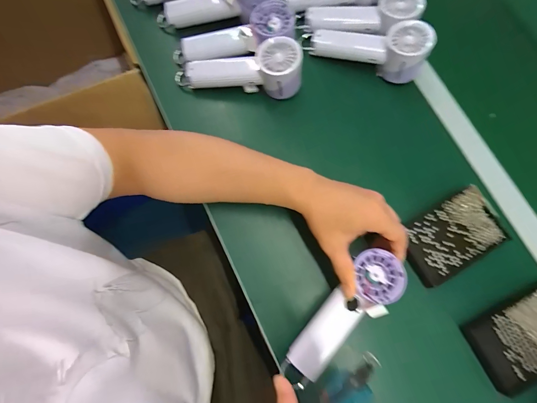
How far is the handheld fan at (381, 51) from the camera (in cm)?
44.1
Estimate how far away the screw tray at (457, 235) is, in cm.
39.1
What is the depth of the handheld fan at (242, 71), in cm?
42.9
